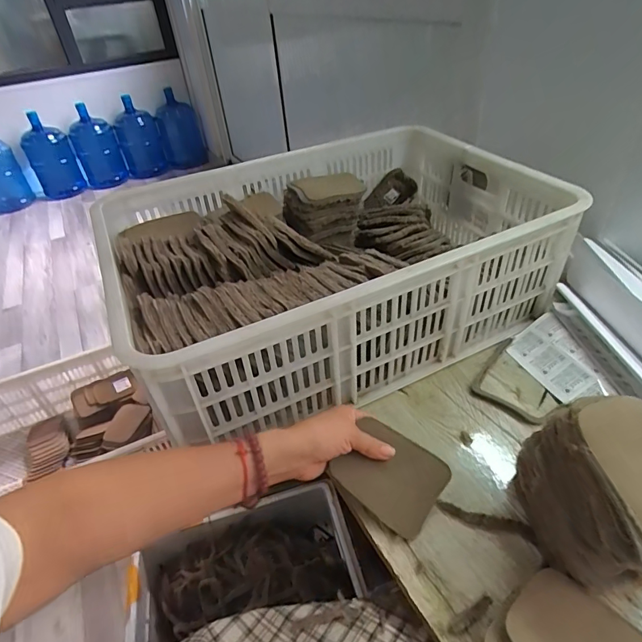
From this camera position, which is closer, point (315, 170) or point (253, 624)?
point (253, 624)

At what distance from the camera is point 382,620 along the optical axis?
412 millimetres

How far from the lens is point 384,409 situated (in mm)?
572

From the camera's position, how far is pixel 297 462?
0.419 m

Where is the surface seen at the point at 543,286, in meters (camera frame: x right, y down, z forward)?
(0.328, -0.050, 0.627)

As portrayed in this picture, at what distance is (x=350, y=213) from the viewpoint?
30.06 inches

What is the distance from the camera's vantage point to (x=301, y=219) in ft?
2.406

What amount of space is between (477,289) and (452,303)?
4.0 cm

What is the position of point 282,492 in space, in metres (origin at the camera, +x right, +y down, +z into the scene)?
(-0.078, 0.354, 0.885)

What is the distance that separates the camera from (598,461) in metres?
0.330

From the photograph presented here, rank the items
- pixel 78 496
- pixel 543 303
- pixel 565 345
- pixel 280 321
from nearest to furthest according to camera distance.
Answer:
pixel 78 496 < pixel 280 321 < pixel 565 345 < pixel 543 303

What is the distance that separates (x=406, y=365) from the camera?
592 mm

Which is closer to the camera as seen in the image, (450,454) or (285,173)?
(450,454)

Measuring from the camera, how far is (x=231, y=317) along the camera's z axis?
461 mm

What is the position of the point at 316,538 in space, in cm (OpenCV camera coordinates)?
(-1.0, 47.5, 93.4)

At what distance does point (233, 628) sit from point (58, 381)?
1.166 meters

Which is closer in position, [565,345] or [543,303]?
[565,345]

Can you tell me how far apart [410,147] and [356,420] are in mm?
622

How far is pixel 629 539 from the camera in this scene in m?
0.308

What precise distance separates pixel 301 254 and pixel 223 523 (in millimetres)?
580

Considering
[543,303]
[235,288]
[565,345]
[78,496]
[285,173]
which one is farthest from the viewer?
[285,173]

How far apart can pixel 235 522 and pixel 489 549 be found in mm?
594

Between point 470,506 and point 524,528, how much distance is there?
0.054 metres
